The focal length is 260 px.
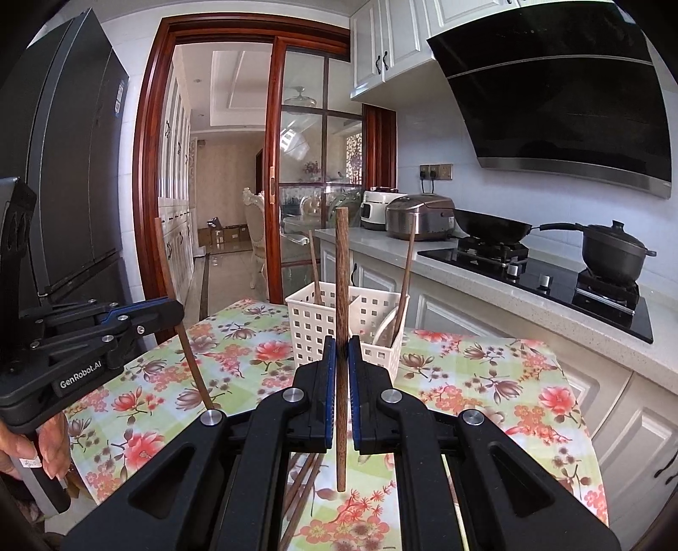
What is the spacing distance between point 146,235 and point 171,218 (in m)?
0.909

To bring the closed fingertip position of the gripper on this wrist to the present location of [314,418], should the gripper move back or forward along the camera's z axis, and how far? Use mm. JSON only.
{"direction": "back", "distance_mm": 58}

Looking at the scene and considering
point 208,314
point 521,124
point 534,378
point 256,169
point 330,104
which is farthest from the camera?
point 256,169

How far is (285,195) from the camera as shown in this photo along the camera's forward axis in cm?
150.8

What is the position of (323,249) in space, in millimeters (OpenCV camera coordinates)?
(-102, -177, 1481)

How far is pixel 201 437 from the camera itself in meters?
0.055

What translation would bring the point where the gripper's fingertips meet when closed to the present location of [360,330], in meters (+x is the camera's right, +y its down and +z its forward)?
(0.029, 0.040, 0.267)

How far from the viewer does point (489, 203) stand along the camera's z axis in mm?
1078

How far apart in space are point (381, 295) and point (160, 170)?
1.887 m

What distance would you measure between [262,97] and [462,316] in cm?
446.2

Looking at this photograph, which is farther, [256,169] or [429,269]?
[256,169]

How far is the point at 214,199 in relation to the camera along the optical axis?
16.924 feet

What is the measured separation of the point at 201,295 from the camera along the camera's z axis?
2.639 meters

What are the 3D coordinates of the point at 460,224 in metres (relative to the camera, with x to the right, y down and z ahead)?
(0.429, -0.200, 0.858)

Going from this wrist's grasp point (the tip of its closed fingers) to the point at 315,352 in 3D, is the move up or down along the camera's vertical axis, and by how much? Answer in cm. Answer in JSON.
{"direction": "down", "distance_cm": 6.3}

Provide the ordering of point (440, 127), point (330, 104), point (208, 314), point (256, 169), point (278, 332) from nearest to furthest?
point (278, 332), point (440, 127), point (330, 104), point (208, 314), point (256, 169)

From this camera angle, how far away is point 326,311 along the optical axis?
1.049ft

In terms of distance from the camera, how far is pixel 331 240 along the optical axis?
133.5 centimetres

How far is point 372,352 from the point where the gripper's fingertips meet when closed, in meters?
0.191

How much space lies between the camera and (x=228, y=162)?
505.6 centimetres

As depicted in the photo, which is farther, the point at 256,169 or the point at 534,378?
the point at 256,169

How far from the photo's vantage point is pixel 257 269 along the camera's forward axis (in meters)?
2.929

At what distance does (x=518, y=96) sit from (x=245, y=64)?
3082 millimetres

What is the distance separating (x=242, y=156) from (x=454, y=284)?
589.4 centimetres

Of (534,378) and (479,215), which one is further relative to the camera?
(479,215)

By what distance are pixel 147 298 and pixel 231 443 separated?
1534mm

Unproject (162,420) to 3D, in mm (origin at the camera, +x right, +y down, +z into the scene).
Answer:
(-259, 204, 273)
